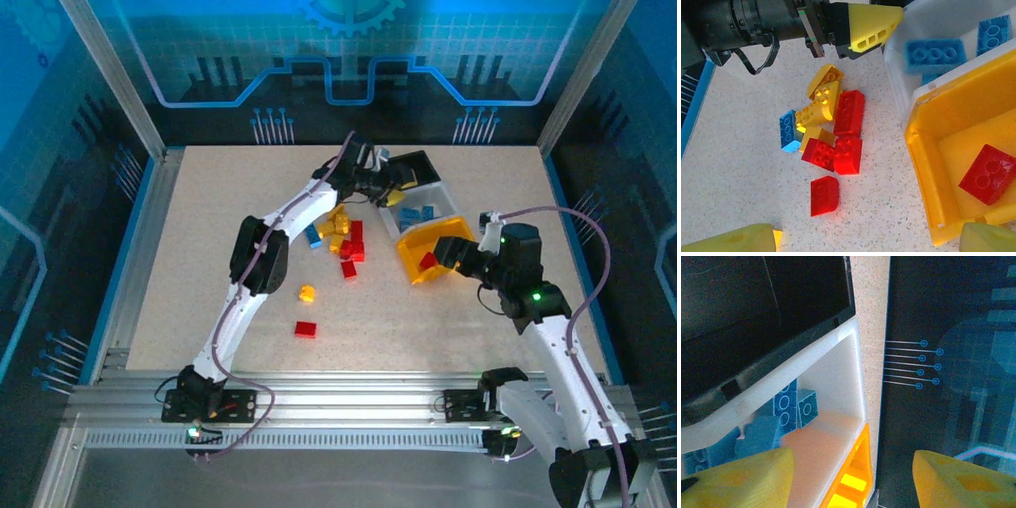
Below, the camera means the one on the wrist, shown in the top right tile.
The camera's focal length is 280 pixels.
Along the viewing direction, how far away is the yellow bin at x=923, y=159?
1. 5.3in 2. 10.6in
2

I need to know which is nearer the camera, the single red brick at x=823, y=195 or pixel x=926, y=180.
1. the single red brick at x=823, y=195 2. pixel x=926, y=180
2

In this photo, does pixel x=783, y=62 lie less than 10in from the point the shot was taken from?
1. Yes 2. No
2

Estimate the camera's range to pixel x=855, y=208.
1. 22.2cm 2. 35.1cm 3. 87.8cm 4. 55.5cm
2

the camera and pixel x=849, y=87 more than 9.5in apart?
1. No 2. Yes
2

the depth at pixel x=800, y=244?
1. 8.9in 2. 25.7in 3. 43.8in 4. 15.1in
4

